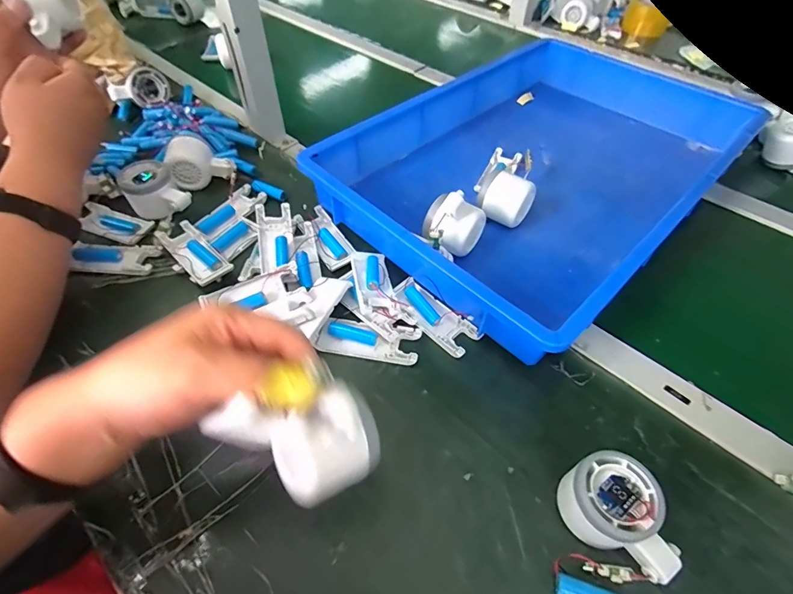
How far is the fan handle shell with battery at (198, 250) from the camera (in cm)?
46.7
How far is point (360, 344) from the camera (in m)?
0.406
